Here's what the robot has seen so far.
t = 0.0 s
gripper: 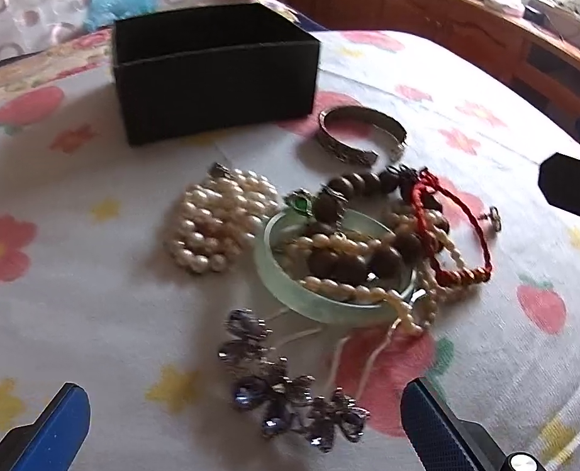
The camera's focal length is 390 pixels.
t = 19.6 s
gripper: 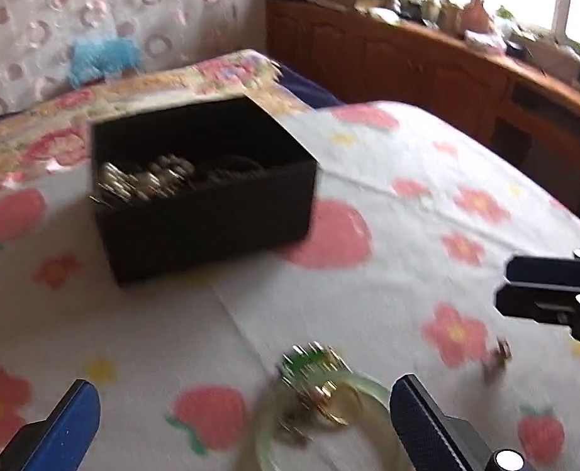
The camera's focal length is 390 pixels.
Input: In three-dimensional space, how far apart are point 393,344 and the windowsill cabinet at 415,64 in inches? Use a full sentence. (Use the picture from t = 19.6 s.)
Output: The distance separating point 393,344 and the windowsill cabinet at 415,64 is roughly 58.5 inches.
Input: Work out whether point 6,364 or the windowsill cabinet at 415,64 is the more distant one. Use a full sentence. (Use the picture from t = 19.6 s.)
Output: Between point 6,364 and the windowsill cabinet at 415,64, the more distant from the lens is the windowsill cabinet at 415,64.
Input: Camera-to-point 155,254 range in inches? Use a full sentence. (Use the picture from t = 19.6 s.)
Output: The z-distance from the camera to point 155,254 is 8.1 inches.
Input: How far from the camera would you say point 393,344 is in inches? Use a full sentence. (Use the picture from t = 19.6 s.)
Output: From the look of it, point 393,344 is 7.7 inches from the camera.
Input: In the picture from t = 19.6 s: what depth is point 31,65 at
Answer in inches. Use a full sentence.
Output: The camera is separated from point 31,65 by 58.5 inches.
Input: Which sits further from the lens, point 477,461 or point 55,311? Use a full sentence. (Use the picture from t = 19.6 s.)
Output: Out of point 55,311 and point 477,461, the one further from the camera is point 55,311.
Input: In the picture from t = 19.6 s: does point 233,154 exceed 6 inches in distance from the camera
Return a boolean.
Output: True
